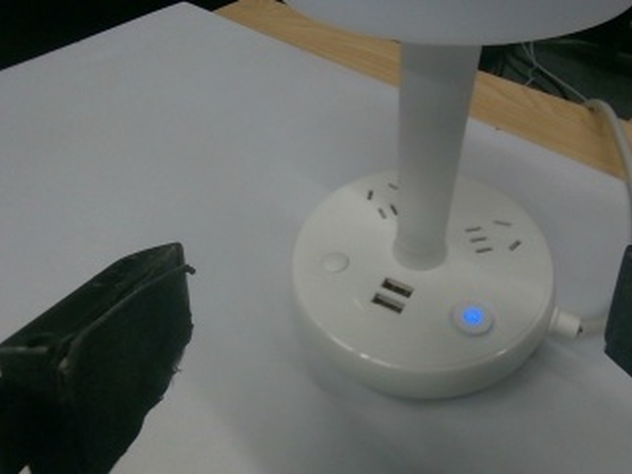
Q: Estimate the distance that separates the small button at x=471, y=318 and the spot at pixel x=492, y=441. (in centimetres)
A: 5
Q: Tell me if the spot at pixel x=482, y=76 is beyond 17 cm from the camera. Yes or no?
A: Yes
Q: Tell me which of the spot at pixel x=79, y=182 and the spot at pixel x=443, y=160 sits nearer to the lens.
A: spot at pixel x=443, y=160
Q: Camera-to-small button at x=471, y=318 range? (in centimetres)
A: 16
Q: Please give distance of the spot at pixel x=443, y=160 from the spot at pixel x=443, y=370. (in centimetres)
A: 8
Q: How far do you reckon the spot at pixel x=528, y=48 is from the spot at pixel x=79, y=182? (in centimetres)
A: 179
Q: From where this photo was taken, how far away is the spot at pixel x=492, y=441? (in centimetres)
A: 16
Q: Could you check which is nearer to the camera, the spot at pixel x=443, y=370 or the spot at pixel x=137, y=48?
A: spot at pixel x=443, y=370
